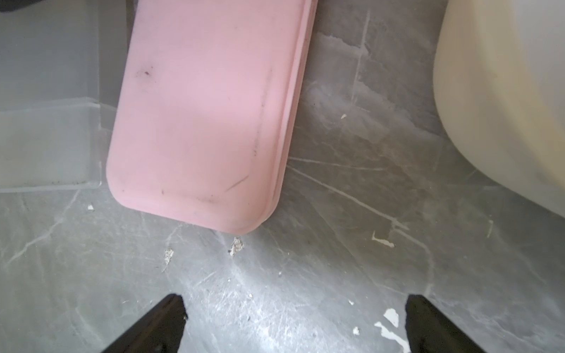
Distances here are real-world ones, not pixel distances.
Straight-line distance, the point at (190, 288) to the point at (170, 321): 63 mm.
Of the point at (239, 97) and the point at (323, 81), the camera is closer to the point at (239, 97).
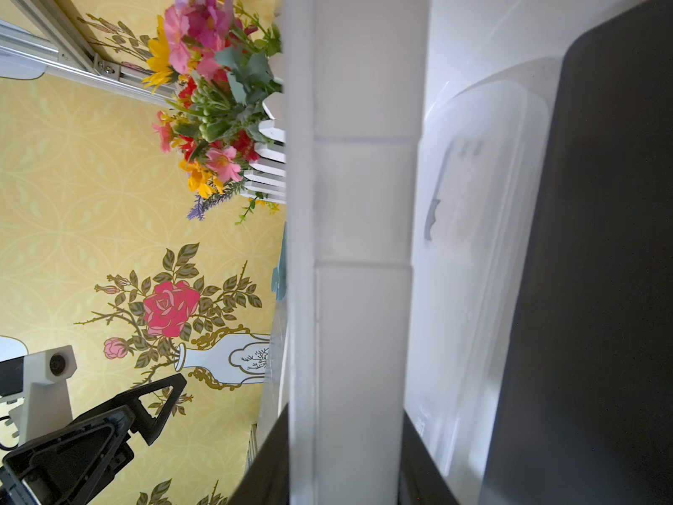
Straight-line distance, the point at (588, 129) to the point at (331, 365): 114 mm.
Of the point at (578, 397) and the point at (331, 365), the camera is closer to the point at (331, 365).
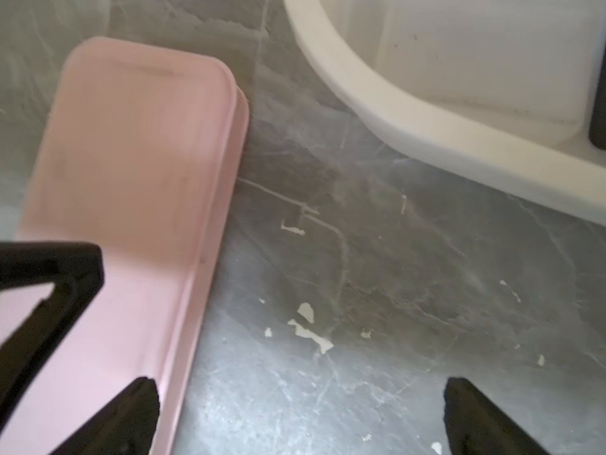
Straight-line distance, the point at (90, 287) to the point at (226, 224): 74 mm.
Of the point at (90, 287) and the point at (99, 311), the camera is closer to the point at (90, 287).
